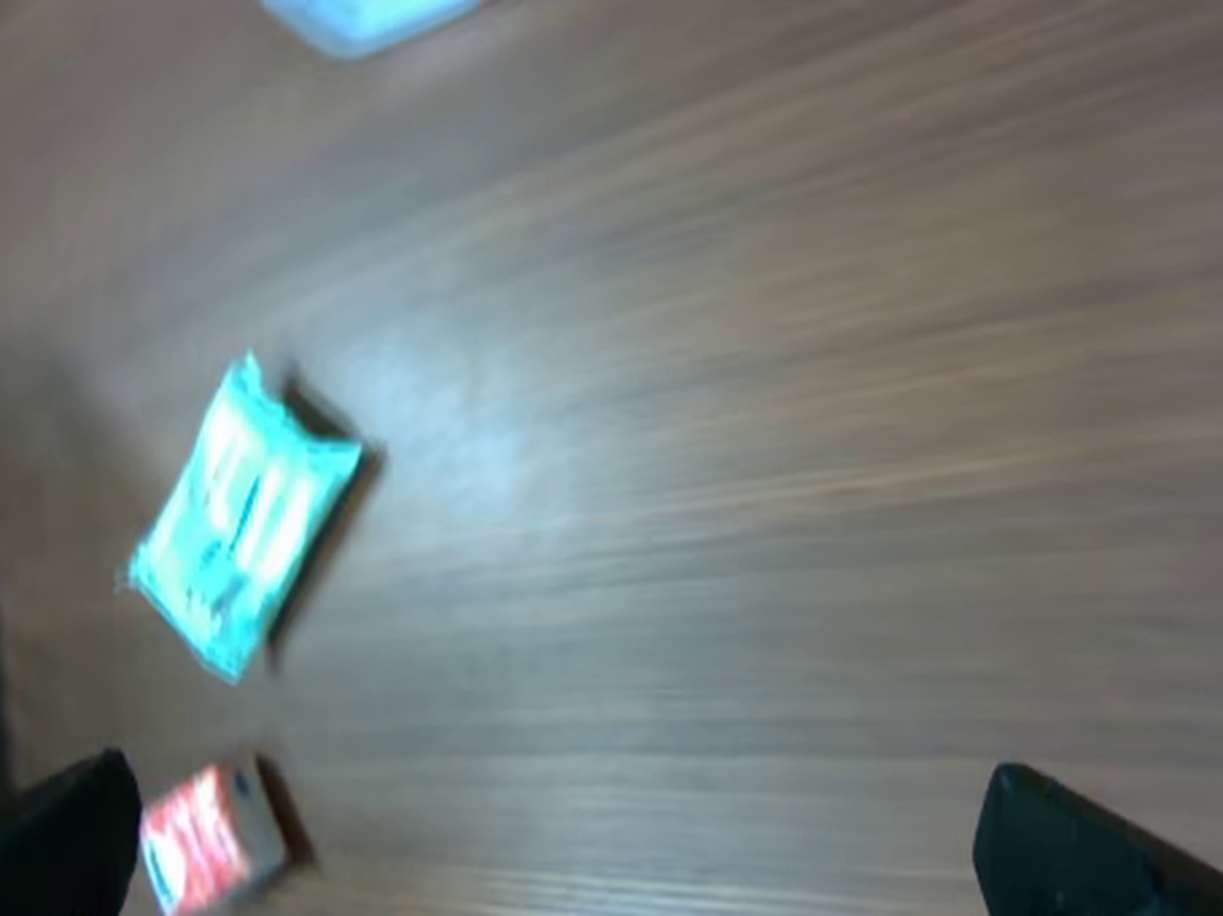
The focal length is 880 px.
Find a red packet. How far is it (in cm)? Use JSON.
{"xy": [216, 852], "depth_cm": 40.6}
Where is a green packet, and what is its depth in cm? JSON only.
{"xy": [222, 553], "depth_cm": 40.4}
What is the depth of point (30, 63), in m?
0.529
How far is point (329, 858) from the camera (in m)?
0.412
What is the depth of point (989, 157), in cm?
27.4
